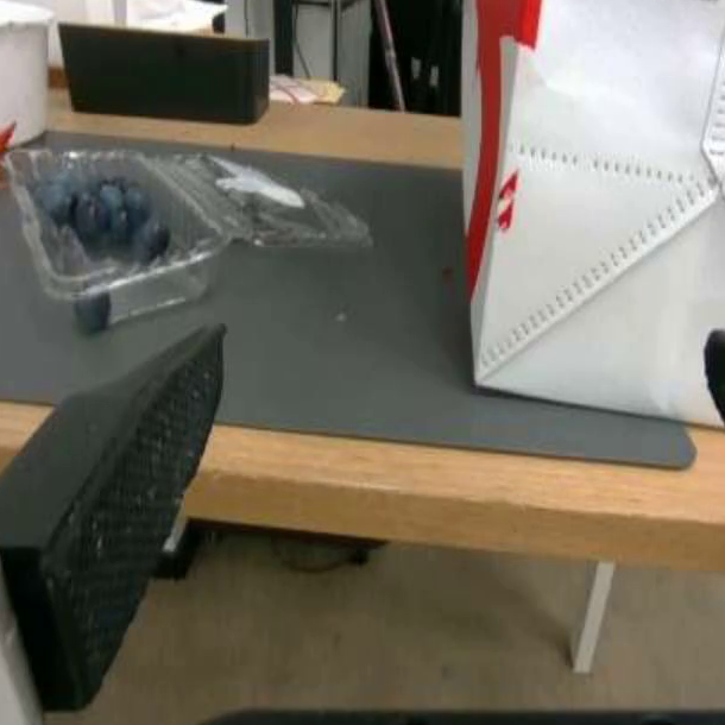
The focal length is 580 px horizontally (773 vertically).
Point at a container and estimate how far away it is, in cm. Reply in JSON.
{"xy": [123, 285], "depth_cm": 33.0}
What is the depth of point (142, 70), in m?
0.70
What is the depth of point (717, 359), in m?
0.12
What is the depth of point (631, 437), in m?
0.28
